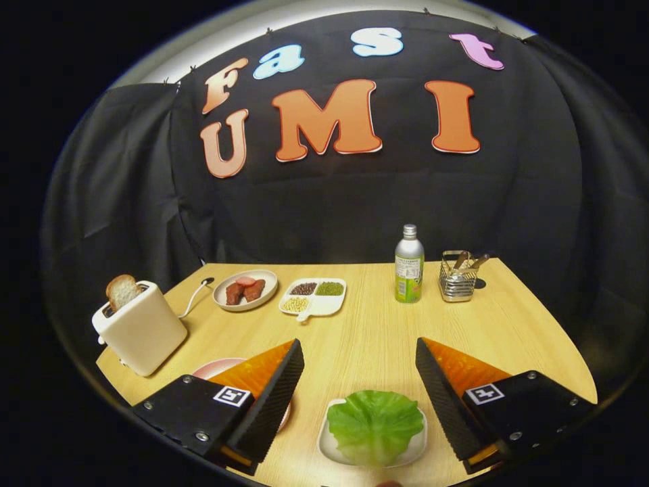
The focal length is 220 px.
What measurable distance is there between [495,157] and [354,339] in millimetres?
725

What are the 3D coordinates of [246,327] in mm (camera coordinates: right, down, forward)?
(-188, 215, 459)

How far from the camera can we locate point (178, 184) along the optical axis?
0.971 meters

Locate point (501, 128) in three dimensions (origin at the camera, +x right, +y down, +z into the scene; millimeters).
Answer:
(552, -455, 452)

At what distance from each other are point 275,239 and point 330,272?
0.336m

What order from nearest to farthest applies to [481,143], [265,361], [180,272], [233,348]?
[265,361]
[233,348]
[481,143]
[180,272]

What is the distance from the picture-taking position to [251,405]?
0.063 meters

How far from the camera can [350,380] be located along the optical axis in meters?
0.281

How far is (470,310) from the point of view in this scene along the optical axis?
14.33 inches

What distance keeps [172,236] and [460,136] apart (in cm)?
134.5

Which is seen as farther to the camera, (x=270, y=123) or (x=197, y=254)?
(x=197, y=254)

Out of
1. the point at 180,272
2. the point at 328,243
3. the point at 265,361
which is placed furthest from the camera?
the point at 180,272

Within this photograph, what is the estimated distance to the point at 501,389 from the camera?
1.78 inches

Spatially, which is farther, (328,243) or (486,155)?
(328,243)

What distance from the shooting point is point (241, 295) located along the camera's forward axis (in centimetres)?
59.2

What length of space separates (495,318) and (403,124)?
652 mm

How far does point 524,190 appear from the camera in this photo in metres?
0.495

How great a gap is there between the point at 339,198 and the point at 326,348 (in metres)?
0.533

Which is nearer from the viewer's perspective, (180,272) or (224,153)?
(224,153)

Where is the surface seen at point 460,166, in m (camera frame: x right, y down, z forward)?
(0.404, -0.281, 0.554)

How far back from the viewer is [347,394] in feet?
0.832

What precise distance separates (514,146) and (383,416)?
34.51 inches

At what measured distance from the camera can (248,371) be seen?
0.094 metres
